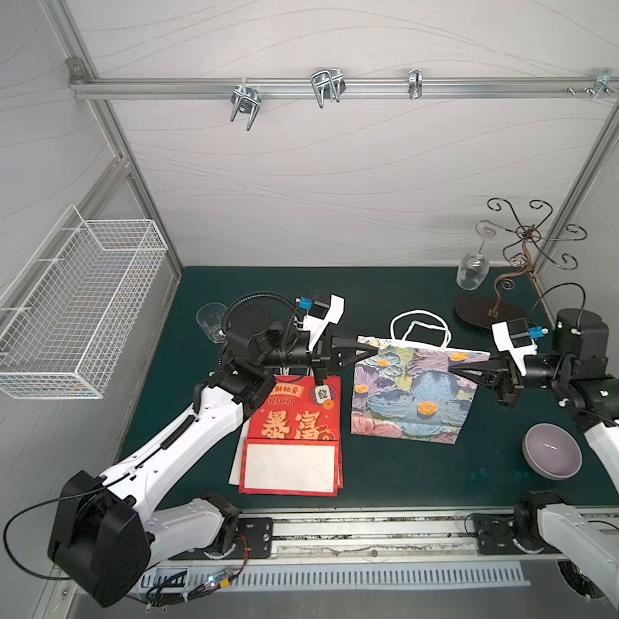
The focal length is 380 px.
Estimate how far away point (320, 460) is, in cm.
81.0
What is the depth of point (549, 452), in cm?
84.3
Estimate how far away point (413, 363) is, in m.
0.62
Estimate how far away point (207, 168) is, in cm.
99.2
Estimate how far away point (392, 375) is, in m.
0.65
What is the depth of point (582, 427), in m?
0.51
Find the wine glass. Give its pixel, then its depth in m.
(472, 269), 0.966 m
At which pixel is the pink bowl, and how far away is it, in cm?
(550, 451), 84.6 cm
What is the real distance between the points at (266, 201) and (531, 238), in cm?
69.6
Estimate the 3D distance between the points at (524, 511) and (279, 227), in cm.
94.0
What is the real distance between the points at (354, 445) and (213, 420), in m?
0.44
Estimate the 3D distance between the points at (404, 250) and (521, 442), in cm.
63.2
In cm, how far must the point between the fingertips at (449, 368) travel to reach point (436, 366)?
2.2
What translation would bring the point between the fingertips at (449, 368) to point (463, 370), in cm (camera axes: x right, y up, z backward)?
1.9, -0.1, 1.2
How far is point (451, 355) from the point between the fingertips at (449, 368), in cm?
4.0
